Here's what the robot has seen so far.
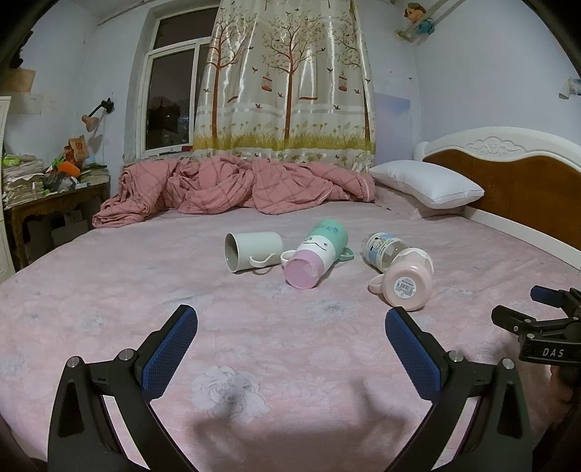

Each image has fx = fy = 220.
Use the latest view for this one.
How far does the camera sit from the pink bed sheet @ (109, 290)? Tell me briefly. 0.334 meters, roughly.
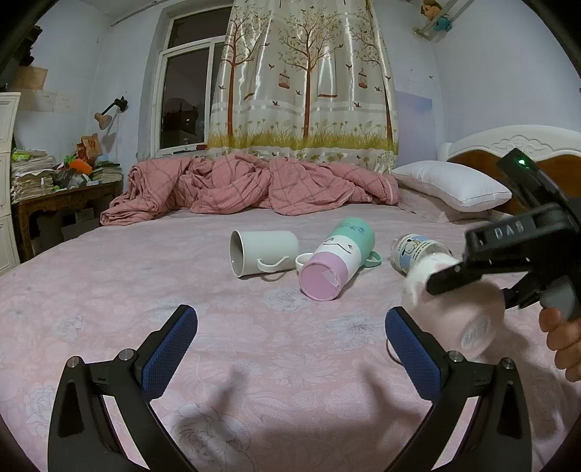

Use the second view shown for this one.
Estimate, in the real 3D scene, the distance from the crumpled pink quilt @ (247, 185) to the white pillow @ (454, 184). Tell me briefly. Around 0.932 meters, point to point.
